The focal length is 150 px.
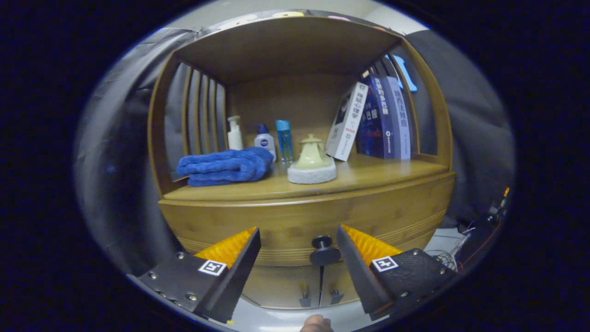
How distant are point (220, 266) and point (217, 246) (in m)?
0.037

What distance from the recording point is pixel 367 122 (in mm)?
384

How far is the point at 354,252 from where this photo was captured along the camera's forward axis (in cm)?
9.1

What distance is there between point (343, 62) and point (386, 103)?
240 mm

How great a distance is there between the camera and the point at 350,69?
1.346 ft

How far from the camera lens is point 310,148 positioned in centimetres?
22.7

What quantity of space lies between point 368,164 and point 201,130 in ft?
1.401

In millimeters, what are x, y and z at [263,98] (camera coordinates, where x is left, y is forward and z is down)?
(127, 484, -308)

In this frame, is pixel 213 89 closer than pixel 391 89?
No

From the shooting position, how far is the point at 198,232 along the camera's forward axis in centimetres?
18.3

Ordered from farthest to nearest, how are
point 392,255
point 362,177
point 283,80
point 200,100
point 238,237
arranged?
point 283,80 > point 200,100 > point 362,177 > point 238,237 > point 392,255

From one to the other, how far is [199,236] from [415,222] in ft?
1.187

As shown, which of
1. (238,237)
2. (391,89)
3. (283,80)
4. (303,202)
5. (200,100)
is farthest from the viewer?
(283,80)

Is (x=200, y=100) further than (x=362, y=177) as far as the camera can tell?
Yes

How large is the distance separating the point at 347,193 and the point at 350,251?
9.3cm

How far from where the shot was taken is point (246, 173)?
0.236 metres

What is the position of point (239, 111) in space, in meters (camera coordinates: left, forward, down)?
(0.218, 0.491, -0.260)

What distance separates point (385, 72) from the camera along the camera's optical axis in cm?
28.9

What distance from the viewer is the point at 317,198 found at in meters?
0.178

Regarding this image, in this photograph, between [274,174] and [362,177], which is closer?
[362,177]

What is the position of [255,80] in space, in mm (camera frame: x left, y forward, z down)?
(166, 465, -404)

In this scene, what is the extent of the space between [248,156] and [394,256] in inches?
9.45

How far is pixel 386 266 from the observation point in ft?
0.199
